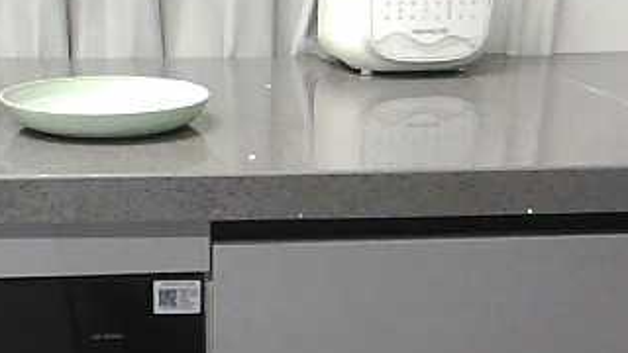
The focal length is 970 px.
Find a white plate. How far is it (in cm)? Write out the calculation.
Location: (132, 114)
Opposite edges: (4, 106), (203, 106)
Span in the image = 203 − 4 = 199 px
Actual span ≈ 17.6 cm
Distance from the camera = focal length × actual span ÷ span in the image = 970 × 17.6 ÷ 199 = 85.8 cm
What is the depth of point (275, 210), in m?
0.777
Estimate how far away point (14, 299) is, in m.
0.803
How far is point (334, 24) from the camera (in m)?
1.217
